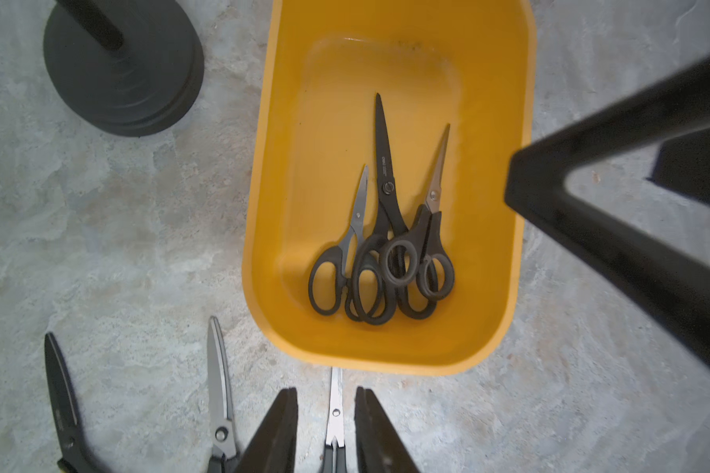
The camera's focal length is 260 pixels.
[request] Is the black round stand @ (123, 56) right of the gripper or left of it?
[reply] Hmm, left.
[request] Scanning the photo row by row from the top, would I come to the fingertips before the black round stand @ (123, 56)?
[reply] No.
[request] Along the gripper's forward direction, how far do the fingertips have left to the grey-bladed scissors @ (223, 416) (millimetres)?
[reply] 60 mm.
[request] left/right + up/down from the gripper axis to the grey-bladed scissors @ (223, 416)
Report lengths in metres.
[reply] The alignment correction needed for the grey-bladed scissors @ (223, 416) in the gripper's frame is 0.081 m to the left and 0.111 m down.
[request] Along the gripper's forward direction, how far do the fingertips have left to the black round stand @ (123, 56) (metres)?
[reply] Around 0.162 m forward.
